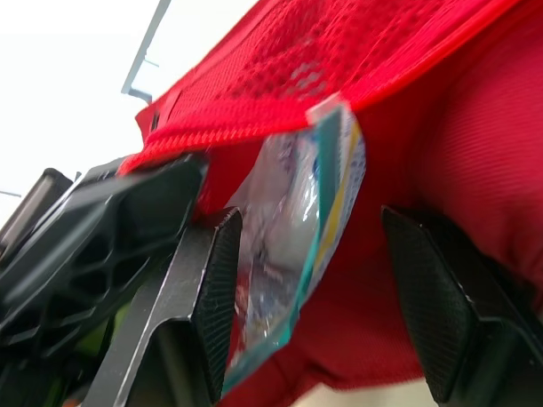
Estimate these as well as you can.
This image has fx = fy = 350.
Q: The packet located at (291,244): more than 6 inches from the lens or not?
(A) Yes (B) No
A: (B) No
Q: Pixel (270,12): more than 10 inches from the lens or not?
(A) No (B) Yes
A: (A) No
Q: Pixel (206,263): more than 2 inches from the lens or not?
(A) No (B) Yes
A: (B) Yes
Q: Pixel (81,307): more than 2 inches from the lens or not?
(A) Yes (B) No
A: (A) Yes
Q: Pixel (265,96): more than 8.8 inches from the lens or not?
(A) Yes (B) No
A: (B) No
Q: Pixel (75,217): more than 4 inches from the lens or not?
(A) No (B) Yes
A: (A) No
